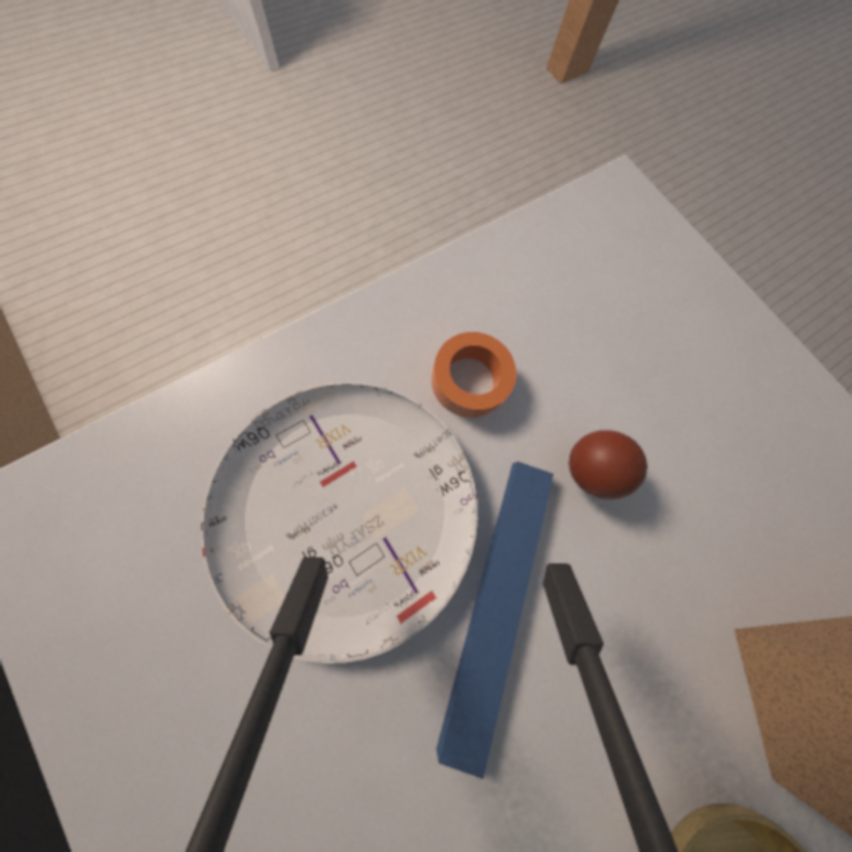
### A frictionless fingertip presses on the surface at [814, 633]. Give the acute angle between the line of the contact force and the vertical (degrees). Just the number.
90

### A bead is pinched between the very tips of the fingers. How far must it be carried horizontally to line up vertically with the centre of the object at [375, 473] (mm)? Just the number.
51

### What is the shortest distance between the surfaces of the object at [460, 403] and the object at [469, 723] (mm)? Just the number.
34

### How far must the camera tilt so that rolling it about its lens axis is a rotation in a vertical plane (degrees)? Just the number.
75

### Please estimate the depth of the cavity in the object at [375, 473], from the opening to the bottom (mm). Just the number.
11

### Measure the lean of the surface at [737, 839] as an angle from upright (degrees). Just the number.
90

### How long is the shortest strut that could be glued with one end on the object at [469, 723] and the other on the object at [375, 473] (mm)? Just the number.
13

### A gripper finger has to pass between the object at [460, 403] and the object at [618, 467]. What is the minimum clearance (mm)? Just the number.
48

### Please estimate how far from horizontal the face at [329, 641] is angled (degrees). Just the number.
31

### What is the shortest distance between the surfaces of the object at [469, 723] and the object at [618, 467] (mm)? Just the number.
9

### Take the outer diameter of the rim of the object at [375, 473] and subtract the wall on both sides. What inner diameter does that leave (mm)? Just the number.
143

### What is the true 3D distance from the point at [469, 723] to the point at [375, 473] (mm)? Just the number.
133

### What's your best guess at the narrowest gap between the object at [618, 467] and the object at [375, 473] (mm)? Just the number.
57

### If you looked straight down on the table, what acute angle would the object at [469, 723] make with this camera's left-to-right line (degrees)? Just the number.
71

